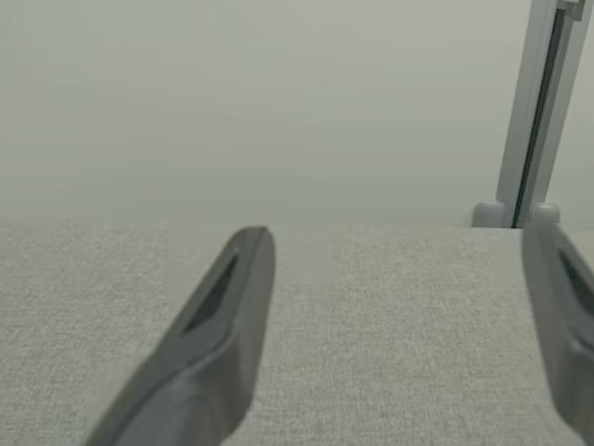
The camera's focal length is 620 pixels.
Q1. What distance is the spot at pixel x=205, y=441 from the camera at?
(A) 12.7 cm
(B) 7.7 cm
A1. B

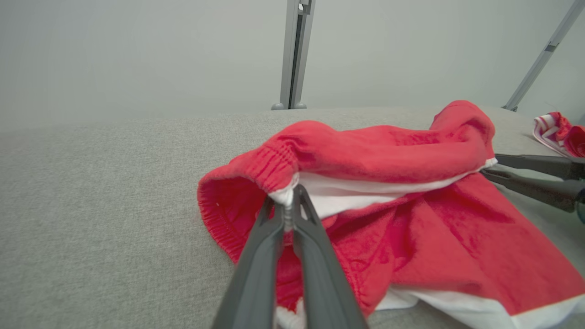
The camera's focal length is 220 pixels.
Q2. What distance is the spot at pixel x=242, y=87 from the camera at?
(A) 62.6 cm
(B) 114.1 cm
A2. A

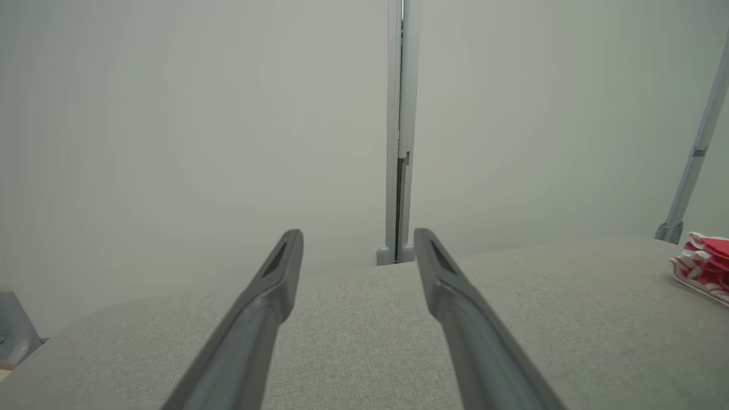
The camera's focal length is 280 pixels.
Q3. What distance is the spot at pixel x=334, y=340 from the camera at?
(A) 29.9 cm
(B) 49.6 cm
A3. A

